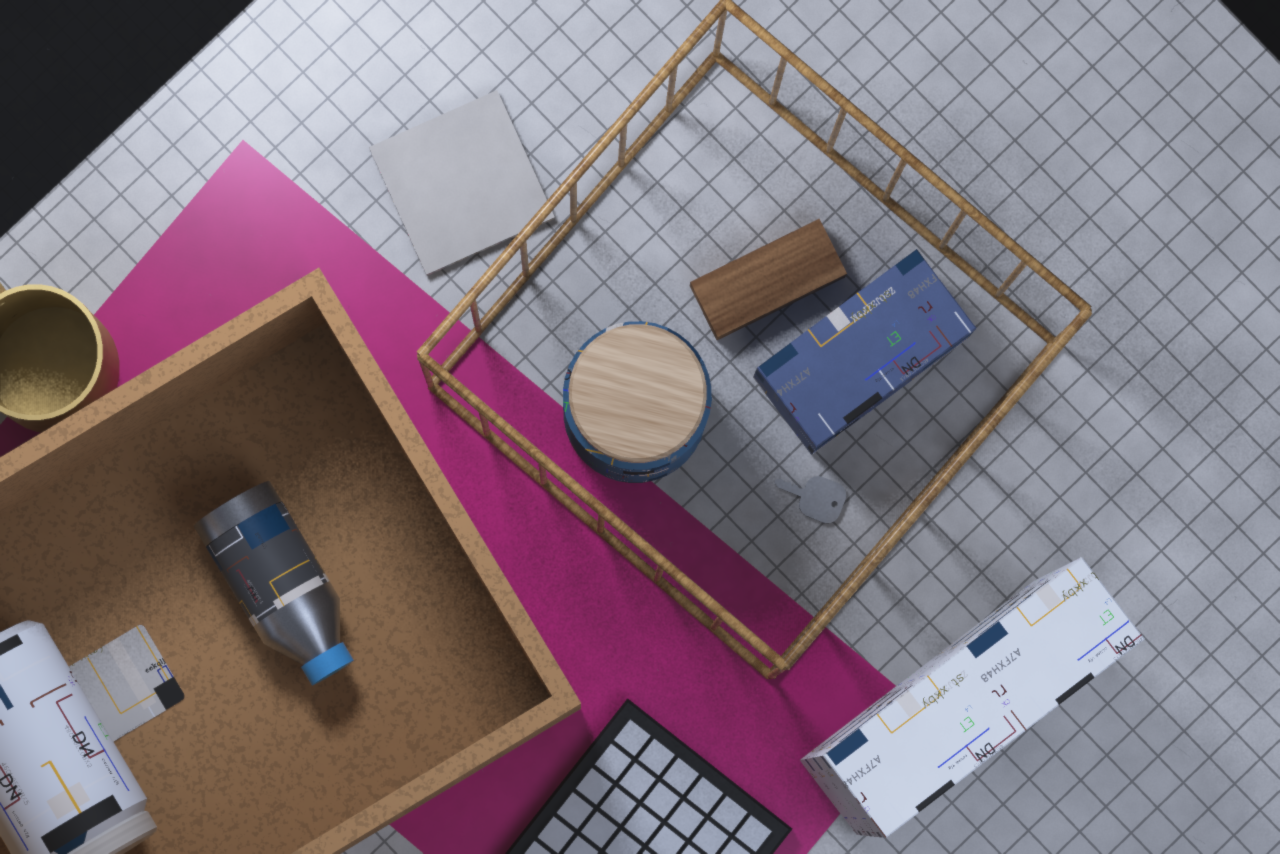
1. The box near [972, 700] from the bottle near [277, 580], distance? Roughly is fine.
0.5 m
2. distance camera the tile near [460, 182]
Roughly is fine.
3.2 m
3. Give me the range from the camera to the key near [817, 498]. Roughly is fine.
3.2 m
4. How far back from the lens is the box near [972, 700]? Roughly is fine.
2.9 m
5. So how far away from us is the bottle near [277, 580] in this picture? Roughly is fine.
3.1 m
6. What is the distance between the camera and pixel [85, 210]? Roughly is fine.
3.2 m
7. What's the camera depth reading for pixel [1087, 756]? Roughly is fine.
3.2 m
